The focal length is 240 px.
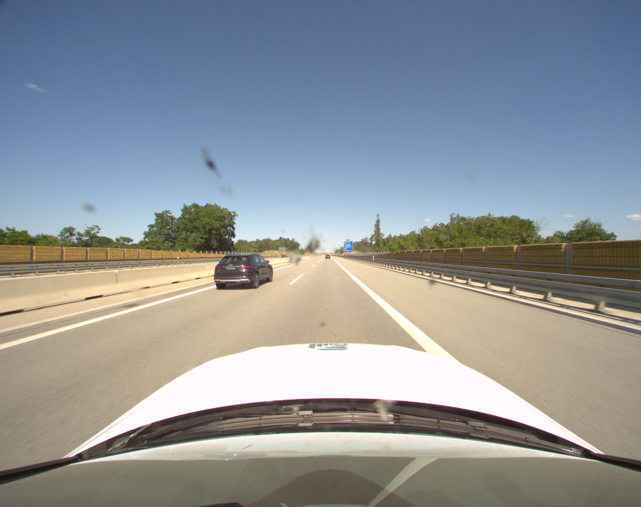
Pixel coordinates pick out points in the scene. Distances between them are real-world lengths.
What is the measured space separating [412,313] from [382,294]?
272cm

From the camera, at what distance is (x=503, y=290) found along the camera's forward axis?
884 centimetres

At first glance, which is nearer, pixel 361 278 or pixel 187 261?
pixel 361 278

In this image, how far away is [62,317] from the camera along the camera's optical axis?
5.69 metres

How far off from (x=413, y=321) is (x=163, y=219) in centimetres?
5842

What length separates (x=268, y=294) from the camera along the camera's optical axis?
9148 mm

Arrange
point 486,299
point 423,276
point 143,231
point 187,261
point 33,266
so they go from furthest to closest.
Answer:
point 143,231, point 187,261, point 33,266, point 423,276, point 486,299

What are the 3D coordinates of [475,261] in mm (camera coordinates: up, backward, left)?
(-477, -12469, -7815)

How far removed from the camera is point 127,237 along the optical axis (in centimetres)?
3924

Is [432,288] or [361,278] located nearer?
[432,288]

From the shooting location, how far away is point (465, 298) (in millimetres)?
7789

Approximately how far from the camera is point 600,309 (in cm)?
577

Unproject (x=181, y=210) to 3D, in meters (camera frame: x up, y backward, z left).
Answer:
(8.92, -52.15, 31.28)

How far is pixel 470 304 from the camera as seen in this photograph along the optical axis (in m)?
6.93

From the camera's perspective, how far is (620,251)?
634cm

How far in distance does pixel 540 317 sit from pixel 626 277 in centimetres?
305

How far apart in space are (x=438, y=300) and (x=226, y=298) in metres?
7.02

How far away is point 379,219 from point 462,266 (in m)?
55.5

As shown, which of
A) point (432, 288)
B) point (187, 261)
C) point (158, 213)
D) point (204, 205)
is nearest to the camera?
point (432, 288)

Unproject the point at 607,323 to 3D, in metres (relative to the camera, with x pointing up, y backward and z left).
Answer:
(-1.45, -4.93, -5.80)

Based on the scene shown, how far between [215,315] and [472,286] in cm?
987

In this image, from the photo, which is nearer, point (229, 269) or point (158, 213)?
point (229, 269)

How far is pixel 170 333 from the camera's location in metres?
4.69
